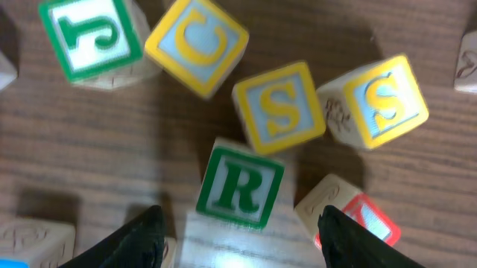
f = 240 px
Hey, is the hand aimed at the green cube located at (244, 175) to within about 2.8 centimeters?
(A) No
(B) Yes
B
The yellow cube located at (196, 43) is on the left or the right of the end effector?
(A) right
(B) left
B
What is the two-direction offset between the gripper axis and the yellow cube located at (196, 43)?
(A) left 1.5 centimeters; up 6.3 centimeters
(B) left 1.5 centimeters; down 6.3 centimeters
A
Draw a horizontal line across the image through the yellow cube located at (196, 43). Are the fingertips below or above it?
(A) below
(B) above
A
